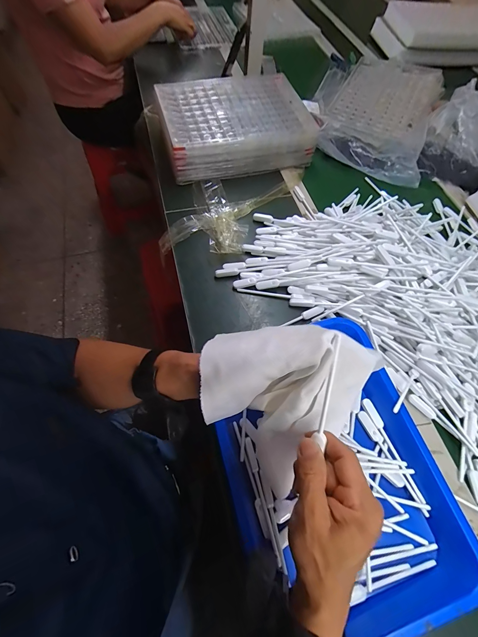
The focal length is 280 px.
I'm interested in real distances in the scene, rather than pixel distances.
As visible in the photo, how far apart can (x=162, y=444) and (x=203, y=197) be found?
528 mm

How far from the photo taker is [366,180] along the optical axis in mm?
696

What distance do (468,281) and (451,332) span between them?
11.0cm

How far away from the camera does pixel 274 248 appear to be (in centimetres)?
55.8

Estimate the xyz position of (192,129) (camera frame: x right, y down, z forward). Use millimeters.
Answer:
(-103, -415, 604)

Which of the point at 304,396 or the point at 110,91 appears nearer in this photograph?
the point at 304,396

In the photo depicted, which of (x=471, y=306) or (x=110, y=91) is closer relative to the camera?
(x=471, y=306)

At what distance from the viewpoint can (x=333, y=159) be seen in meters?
0.74

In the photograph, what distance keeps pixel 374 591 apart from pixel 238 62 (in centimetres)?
121.1

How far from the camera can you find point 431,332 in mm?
443

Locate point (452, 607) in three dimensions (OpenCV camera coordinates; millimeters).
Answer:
(233, 316, 302)

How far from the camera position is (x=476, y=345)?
0.42 metres

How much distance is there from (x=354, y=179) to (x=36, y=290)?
1337mm

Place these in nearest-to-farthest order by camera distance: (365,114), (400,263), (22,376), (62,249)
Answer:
(22,376), (400,263), (365,114), (62,249)

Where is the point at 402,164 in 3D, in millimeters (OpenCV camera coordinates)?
(415, -390, 699)

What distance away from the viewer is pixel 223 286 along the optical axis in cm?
52.6

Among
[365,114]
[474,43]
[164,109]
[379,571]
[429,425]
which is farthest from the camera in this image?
[474,43]

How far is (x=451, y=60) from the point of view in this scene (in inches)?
39.45

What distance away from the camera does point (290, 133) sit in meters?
0.65

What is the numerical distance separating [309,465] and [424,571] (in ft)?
0.85

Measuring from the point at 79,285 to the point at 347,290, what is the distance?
1194mm

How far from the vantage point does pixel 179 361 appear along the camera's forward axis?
0.984 feet

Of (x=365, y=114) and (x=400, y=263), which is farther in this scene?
(x=365, y=114)
